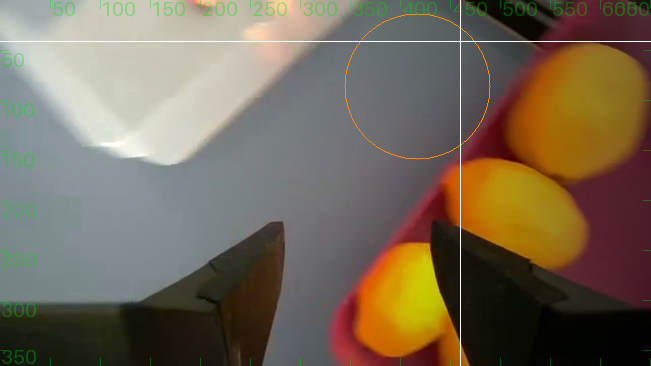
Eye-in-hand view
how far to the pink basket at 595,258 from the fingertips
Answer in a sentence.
Measured from the fingertips, the pink basket at 595,258 is 198 millimeters away.
